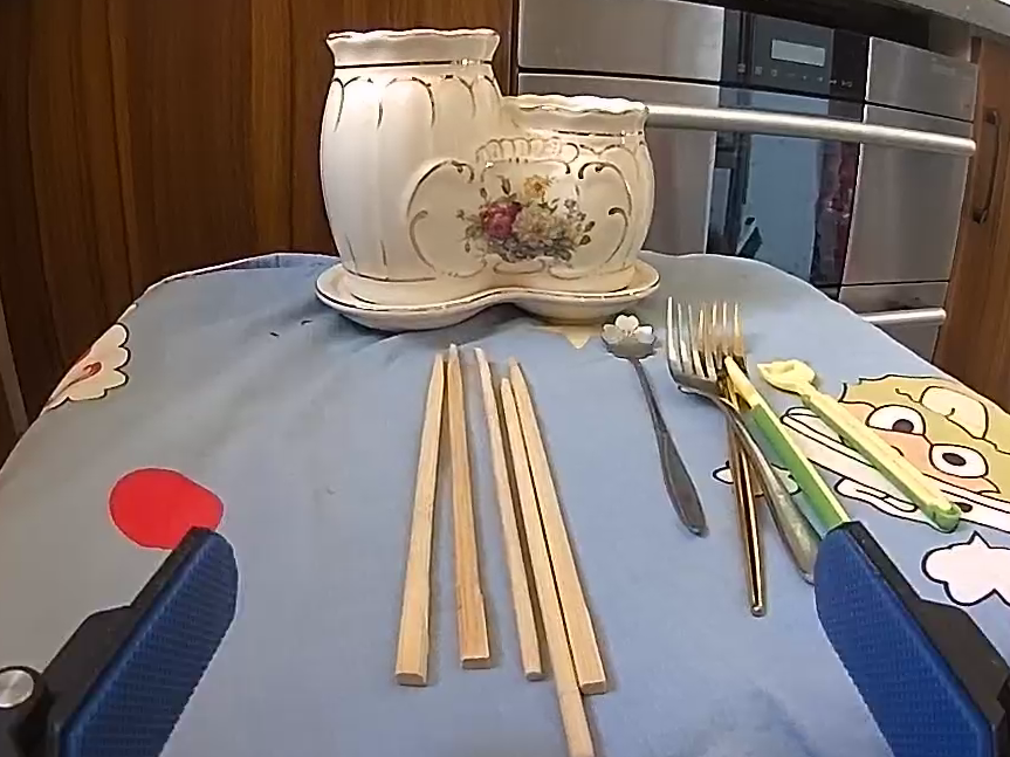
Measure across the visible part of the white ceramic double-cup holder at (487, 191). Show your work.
Actual span ≈ 17.0 cm
Edges: (321, 180), (655, 180)
Apparent span = 655 − 321 = 334 px
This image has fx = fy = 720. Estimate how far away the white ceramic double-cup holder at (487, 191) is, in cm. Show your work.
Depth = focal length × actual span / apparent span = 720 × 17.0 / 334 = 36.6 cm
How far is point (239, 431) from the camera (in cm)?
25.9
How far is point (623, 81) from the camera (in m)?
0.616
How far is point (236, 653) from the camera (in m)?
0.161
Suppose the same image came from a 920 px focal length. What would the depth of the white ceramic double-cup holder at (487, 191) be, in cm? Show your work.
Depth = focal length × actual span / apparent span = 920 × 17.0 / 334 = 46.8 cm
